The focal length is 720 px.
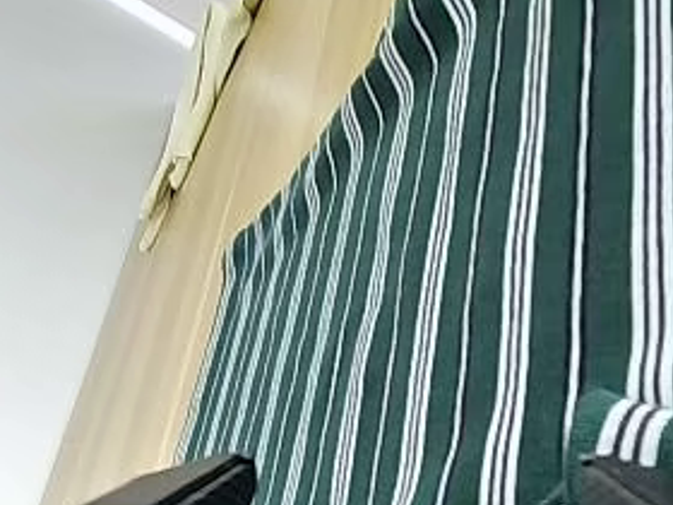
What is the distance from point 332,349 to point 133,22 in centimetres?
92.9

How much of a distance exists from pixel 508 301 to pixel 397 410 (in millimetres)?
52

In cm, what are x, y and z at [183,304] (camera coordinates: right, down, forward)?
(-11.1, 3.9, 54.4)

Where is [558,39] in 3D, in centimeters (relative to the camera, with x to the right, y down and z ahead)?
(6.3, -5.8, 21.5)

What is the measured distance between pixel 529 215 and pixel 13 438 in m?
0.690

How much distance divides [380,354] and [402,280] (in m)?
0.027

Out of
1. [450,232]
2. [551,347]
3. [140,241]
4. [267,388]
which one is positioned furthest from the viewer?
[140,241]

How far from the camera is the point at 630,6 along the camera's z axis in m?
0.188

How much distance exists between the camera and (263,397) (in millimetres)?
328

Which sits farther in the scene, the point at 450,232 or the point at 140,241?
the point at 140,241

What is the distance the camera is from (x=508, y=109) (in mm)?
227

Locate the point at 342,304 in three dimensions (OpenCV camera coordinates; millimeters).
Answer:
(2, 21, 288)

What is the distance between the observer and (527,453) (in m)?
0.145

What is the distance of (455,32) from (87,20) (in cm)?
87.7

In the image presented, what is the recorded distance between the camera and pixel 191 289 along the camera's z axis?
0.541 meters

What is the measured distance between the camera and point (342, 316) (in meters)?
0.283

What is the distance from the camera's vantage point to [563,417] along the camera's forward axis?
141 mm

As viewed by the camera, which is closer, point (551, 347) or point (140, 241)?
point (551, 347)

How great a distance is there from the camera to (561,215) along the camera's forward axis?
176mm

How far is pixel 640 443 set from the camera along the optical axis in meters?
0.113

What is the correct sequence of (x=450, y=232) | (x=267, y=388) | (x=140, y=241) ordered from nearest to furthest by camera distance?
(x=450, y=232) → (x=267, y=388) → (x=140, y=241)

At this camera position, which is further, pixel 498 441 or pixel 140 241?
pixel 140 241
